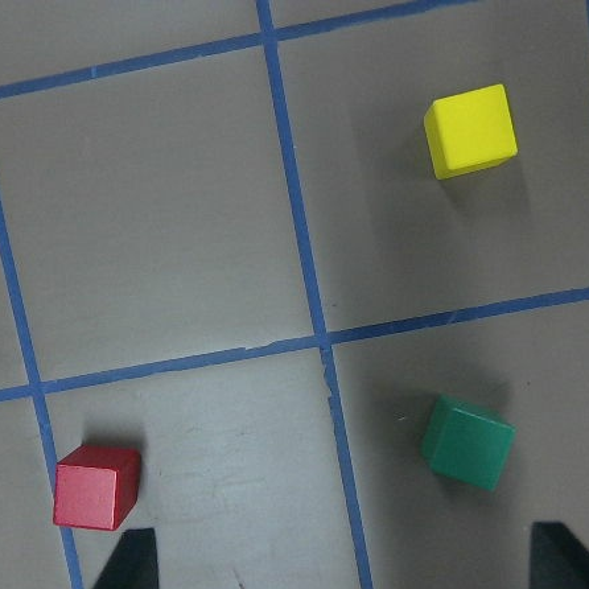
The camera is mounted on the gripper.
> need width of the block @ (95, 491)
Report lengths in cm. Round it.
roughly 6cm
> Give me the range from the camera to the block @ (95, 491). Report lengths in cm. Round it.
roughly 46cm
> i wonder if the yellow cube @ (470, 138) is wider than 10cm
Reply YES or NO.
NO
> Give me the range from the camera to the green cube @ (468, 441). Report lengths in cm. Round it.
roughly 44cm
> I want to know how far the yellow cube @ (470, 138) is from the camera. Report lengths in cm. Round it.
roughly 42cm
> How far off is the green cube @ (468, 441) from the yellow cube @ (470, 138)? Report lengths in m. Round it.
roughly 0.21m
